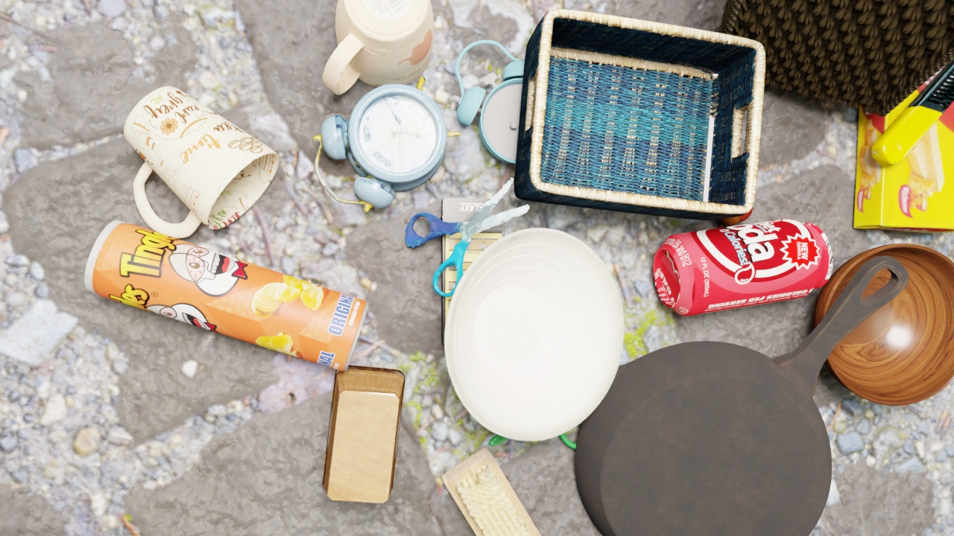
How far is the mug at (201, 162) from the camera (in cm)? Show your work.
Edge pixels: (126, 118), (256, 202)
Physical size ≈ 12.6 cm
Size in pixels = √((256 − 126)² + (202 − 118)²) = 155 px
Focal length ≈ 680 px
Depth = focal length × physical size ÷ size in pixels = 680 × 12.6 ÷ 155 = 55.3 cm
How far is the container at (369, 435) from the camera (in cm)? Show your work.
Edge pixels: (370, 367), (355, 502)
Physical size ≈ 11.5 cm
Size in pixels = √((370 − 355)² + (502 − 367)²) = 136 px
Depth = focal length × physical size ÷ size in pixels = 680 × 11.5 ÷ 136 = 57.5 cm
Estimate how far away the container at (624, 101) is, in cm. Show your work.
Edge pixels: (521, 114), (762, 114)
Physical size ≈ 19.9 cm
Size in pixels = 762 − 521 = 241 px
Depth = focal length × physical size ÷ size in pixels = 680 × 19.9 ÷ 241 = 56.1 cm
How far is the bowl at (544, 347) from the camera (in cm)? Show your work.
Edge pixels: (535, 227), (535, 441)
Physical size ≈ 18.4 cm
Size in pixels = 441 − 227 = 214 px
Depth = focal length × physical size ÷ size in pixels = 680 × 18.4 ÷ 214 = 58.5 cm
